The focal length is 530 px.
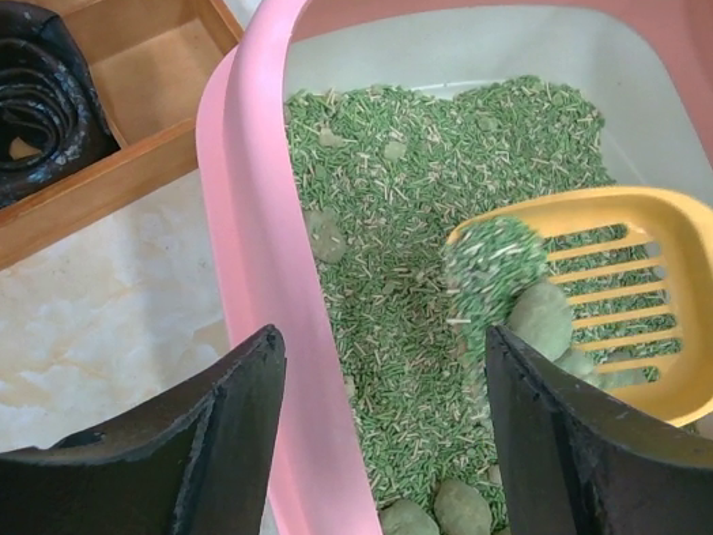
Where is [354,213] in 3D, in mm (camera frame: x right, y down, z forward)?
(-1, -32, 317)

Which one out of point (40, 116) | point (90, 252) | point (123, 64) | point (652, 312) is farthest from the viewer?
point (123, 64)

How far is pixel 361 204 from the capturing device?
0.32m

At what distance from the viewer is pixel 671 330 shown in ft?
0.70

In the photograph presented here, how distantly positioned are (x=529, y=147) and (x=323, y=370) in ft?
0.81

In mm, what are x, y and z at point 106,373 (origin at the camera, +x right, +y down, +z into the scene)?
(-136, 58, 294)

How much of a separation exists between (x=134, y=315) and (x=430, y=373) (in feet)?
0.56

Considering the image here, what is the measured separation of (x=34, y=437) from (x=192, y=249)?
12.7cm

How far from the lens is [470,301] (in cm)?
21.1

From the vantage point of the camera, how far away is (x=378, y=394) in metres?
0.30

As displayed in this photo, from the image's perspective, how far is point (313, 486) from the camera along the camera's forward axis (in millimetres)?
185

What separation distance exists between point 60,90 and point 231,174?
0.396 ft

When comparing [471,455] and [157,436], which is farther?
[471,455]

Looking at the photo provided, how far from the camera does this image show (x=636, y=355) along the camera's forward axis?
21.9cm

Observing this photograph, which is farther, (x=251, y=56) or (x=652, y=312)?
(x=652, y=312)

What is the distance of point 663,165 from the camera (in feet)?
1.07

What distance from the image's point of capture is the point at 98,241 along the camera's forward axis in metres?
0.31

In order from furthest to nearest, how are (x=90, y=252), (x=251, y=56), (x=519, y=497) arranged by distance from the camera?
1. (x=90, y=252)
2. (x=251, y=56)
3. (x=519, y=497)

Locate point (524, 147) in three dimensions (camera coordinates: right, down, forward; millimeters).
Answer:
(113, -80, 352)

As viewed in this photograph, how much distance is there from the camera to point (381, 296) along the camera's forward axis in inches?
12.09

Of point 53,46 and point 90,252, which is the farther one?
point 90,252

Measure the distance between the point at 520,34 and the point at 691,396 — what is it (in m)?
0.23

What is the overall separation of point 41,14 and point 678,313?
315mm
